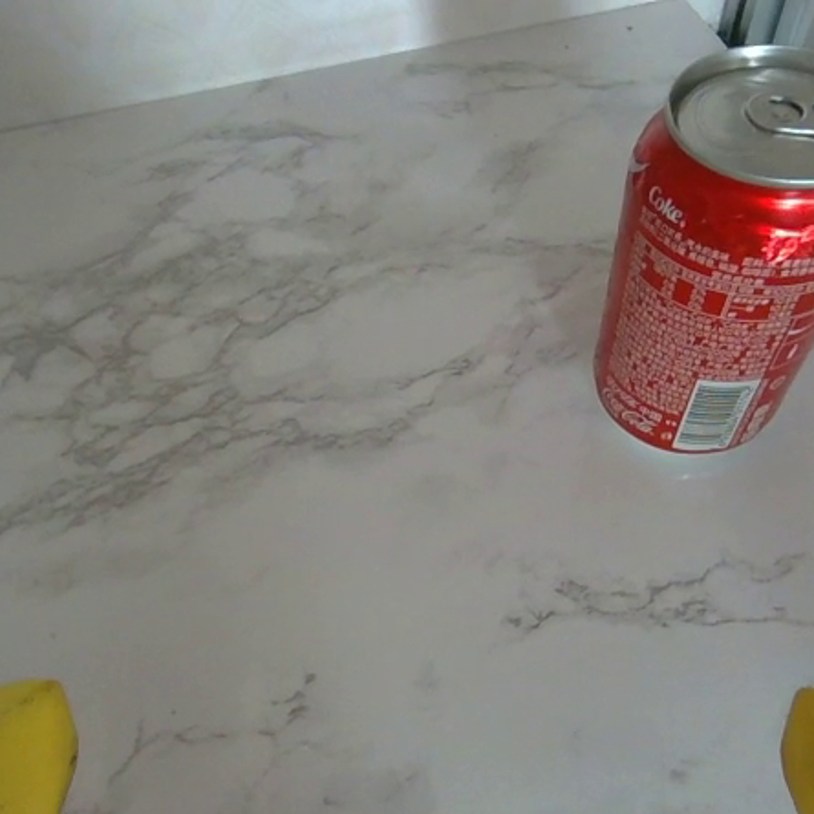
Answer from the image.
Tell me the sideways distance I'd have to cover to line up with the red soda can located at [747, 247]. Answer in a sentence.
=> Centering the tool tip on the red soda can located at [747, 247] calls for a sideways translation of 76 millimetres to the right.
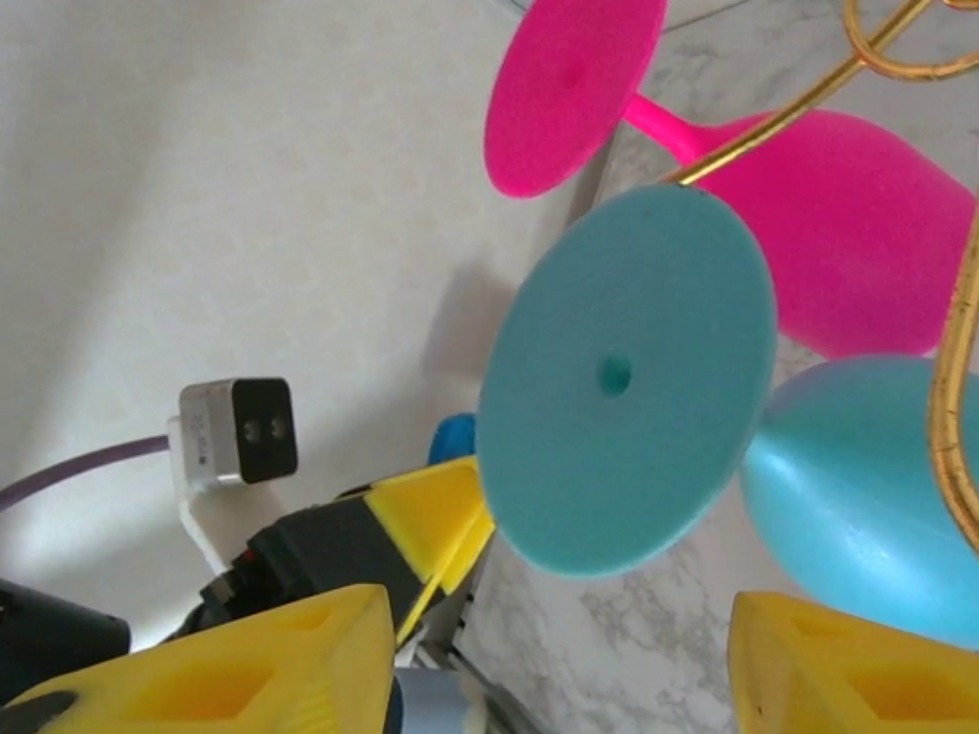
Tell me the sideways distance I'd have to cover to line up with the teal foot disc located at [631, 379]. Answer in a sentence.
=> Centering the tool tip on the teal foot disc located at [631, 379] calls for a sideways translation of 12 millimetres to the right.
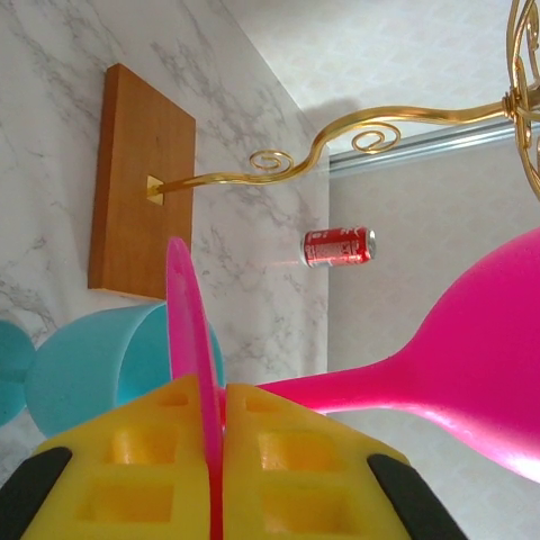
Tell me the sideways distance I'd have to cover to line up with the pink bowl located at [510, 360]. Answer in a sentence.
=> Centering the tool tip on the pink bowl located at [510, 360] calls for a sideways translation of 60 millimetres to the right.
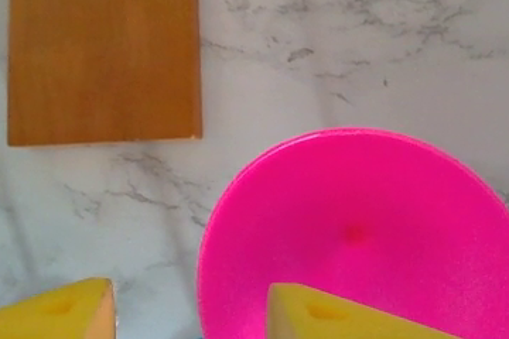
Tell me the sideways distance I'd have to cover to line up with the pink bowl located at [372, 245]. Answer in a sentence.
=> Centering the tool tip on the pink bowl located at [372, 245] calls for a sideways translation of 47 millimetres to the right.
